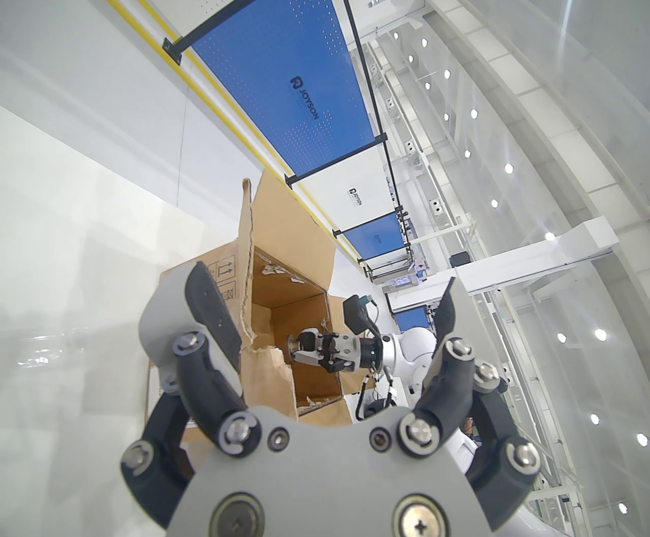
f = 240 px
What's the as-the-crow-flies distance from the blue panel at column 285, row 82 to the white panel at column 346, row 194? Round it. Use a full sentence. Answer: The distance from the blue panel at column 285, row 82 to the white panel at column 346, row 194 is 1.4 meters.
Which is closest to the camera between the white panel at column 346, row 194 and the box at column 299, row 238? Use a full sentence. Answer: Between the white panel at column 346, row 194 and the box at column 299, row 238, the one that comes first in depth is the box.
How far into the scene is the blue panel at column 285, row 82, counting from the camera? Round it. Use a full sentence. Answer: The distance from the camera to the blue panel at column 285, row 82 is 1.8 meters.
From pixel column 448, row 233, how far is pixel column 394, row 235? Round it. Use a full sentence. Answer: Pixel column 448, row 233 and pixel column 394, row 235 sit about 4.4 meters from each other.
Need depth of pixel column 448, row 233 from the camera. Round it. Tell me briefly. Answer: The depth of pixel column 448, row 233 is 7.7 meters.
